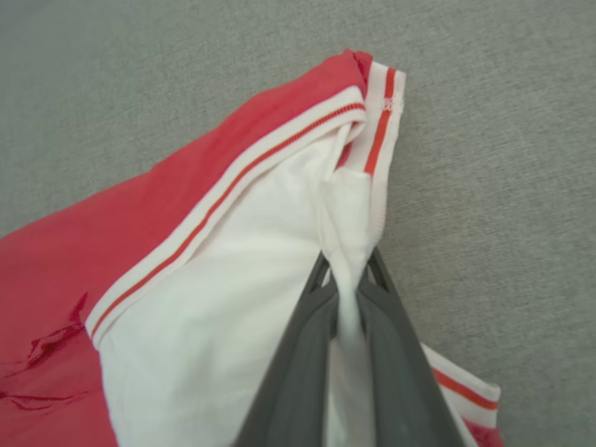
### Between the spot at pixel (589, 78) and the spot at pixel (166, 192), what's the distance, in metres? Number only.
0.214

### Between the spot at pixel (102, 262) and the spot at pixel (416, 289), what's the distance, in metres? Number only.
0.168

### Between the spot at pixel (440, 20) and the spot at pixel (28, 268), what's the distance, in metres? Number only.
0.274

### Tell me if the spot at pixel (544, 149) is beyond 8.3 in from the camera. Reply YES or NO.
NO

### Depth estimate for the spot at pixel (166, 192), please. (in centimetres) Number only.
17.6

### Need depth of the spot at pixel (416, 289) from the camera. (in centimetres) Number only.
12.5

